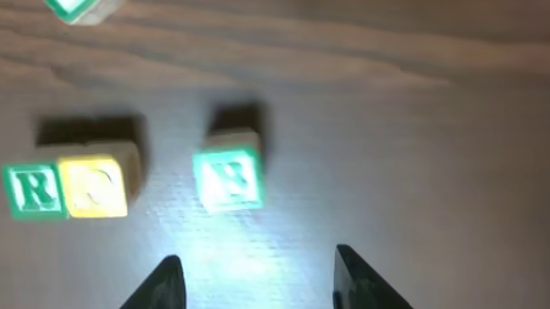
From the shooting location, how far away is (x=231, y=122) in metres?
0.212

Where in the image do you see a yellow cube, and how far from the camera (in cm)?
(94, 188), 19.1 cm

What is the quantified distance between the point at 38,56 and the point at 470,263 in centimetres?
26.4

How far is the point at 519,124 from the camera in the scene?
214 mm

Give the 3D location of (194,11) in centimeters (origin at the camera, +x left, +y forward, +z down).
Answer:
(4.0, 19.5, -7.1)

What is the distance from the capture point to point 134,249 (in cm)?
23.4

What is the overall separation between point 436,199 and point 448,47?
0.081 meters

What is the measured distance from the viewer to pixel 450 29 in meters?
0.199

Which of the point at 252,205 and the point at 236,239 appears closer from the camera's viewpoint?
the point at 252,205

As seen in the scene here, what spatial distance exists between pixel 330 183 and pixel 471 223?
0.268 feet

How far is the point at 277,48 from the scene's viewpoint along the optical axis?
0.659 ft

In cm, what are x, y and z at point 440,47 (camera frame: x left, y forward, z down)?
(-8.2, 20.2, -5.3)

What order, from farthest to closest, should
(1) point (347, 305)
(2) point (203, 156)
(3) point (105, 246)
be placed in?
(3) point (105, 246) → (2) point (203, 156) → (1) point (347, 305)

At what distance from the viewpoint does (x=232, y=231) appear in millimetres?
231

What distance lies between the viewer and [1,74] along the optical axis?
203 millimetres

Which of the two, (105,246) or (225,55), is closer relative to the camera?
(225,55)

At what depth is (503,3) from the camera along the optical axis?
0.196 meters

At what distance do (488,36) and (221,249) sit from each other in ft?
0.590
